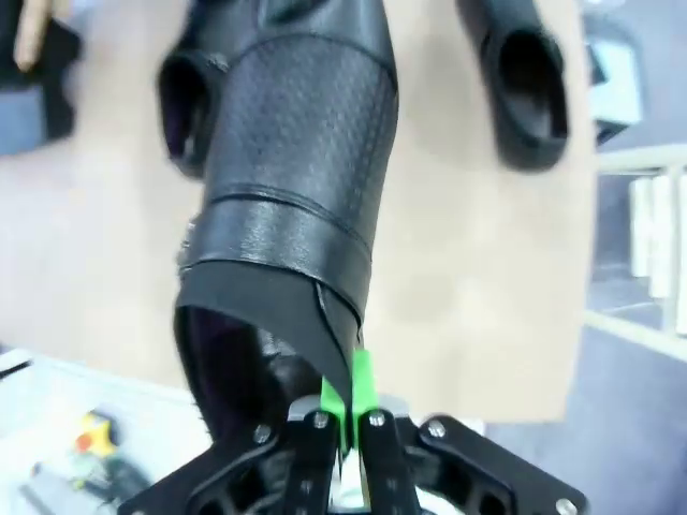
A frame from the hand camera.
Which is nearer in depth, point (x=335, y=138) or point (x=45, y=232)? point (x=335, y=138)
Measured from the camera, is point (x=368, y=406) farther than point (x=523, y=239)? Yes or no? no
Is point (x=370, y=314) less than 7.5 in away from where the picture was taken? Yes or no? no
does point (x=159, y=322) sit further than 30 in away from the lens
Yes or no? no
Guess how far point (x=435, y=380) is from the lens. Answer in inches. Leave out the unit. 16.5
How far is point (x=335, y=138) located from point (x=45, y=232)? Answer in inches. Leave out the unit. 23.6
